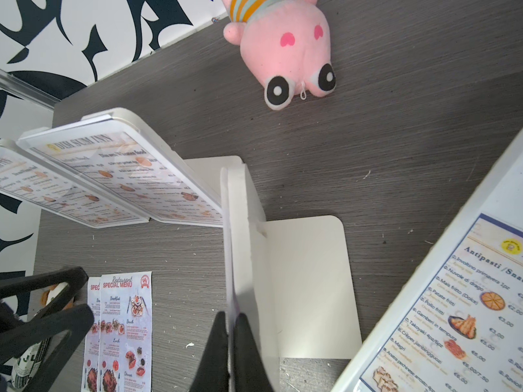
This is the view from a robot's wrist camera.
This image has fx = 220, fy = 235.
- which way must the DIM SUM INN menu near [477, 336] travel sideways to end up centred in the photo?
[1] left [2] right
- 1
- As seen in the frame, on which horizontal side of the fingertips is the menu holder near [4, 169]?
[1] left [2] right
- 1
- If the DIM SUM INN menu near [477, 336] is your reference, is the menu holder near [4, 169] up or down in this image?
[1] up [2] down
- 1
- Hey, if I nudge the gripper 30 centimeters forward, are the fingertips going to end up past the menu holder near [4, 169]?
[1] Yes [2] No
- 1
